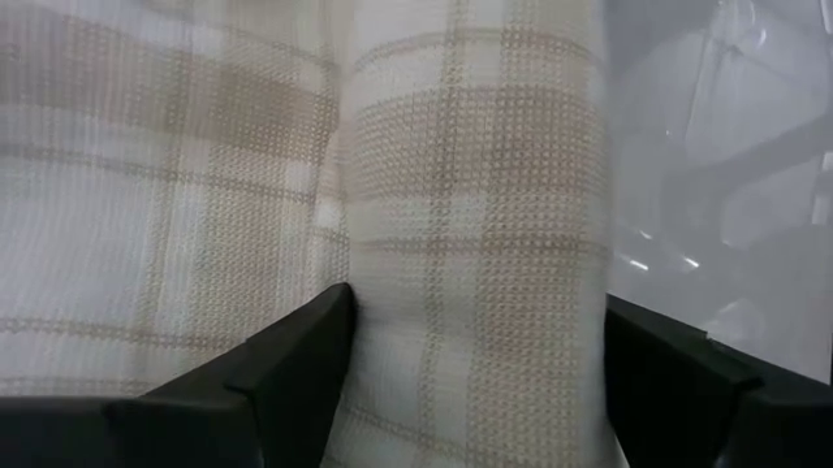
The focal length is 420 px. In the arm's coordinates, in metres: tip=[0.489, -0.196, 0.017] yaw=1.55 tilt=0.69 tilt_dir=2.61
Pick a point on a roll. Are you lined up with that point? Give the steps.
Roll: at (482, 261)
Going straight down, the gripper lands at: (459, 312)
Gap right in the picture ≈ -0.009 m (measured in the arm's xy plane; from this camera angle, the point appears right of the landing spot)
Gap up in the picture ≈ 0.008 m
Picture right, in the arm's axes = (cos(yaw), sin(yaw)) = (cos(1.55), sin(1.55)) = (0.021, 1.000)
Picture up, in the arm's axes = (-sin(yaw), cos(yaw)) = (-1.000, 0.021)
Move = gap right × picture right + gap up × picture up = -0.009 × (0.021, 1.000) + 0.008 × (-1.000, 0.021) = (-0.008, -0.009) m
New position = tip + move = (0.489, -0.196) + (-0.008, -0.009) = (0.481, -0.205) m
Length of the move = √((-0.008)² + (-0.009)²) = 0.012 m
Lined up (within 0.02 m)? 0.012 < 0.02, so yes
